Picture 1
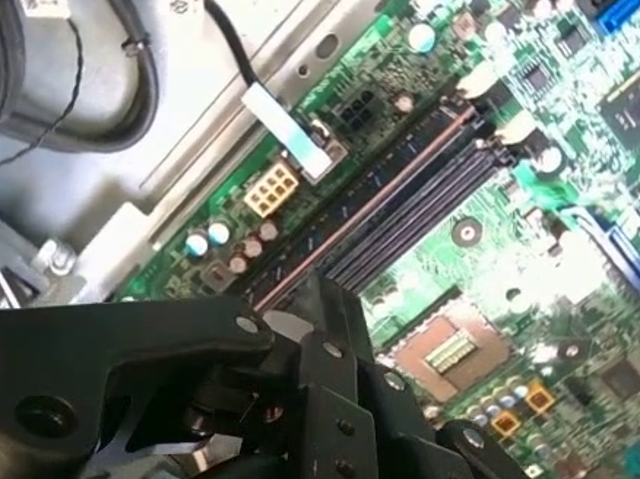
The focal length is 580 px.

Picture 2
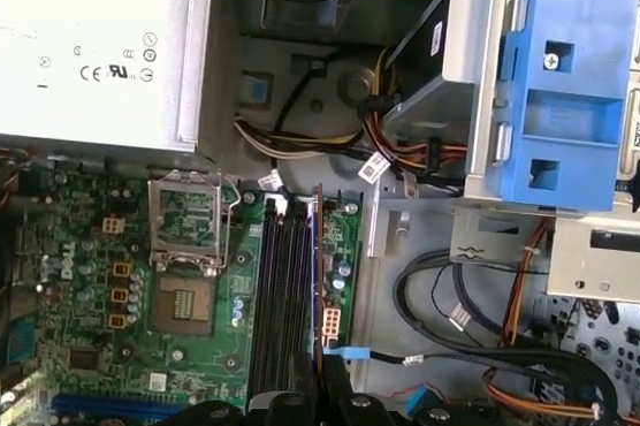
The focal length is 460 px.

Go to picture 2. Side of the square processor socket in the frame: left.
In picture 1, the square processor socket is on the right.
